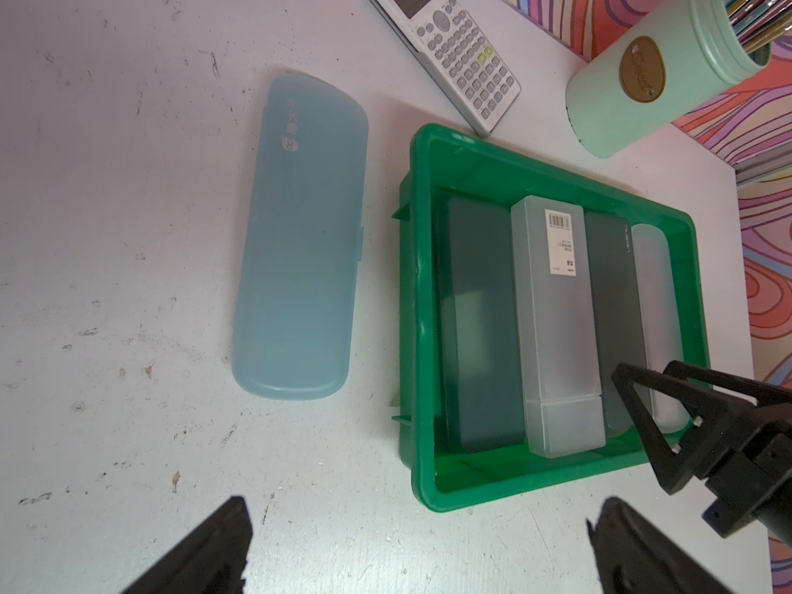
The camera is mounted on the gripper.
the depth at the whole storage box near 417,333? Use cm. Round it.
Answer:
23 centimeters
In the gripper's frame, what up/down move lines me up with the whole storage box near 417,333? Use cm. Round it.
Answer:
3 centimeters down
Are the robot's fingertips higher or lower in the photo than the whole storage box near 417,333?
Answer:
lower
